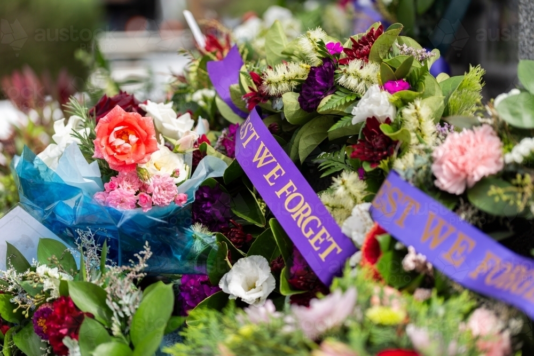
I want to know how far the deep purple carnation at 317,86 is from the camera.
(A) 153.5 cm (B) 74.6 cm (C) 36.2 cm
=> B
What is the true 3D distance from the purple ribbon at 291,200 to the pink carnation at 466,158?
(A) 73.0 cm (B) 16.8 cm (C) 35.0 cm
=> B
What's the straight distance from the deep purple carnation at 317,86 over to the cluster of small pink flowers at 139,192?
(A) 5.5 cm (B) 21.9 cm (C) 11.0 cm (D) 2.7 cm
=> B
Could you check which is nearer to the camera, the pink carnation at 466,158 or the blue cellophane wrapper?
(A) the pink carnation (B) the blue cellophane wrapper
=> A
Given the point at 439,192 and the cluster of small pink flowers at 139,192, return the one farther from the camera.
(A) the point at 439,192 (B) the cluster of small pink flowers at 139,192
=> B
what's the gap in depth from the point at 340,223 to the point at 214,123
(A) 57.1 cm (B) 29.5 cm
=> B
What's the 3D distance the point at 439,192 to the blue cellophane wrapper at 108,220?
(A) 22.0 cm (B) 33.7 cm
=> B
